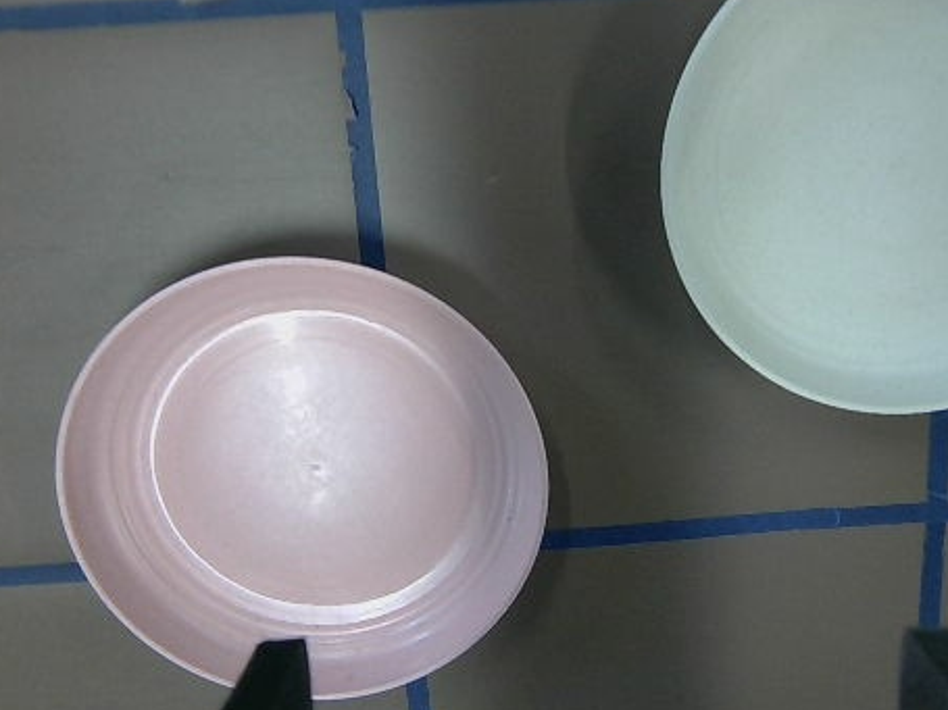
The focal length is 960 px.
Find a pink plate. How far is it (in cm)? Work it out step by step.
Position in the image: (298, 450)
Edge pixels: (61, 437), (545, 514)
Size in the image = √((545 − 61)² + (514 − 437)²) = 490 px
Physical size ≈ 19.6 cm
Depth = focal length × physical size / size in the image = 960 × 19.6 / 490 = 38.4 cm
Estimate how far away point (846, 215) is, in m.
0.365
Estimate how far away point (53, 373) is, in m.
0.389
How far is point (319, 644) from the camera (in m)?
0.417
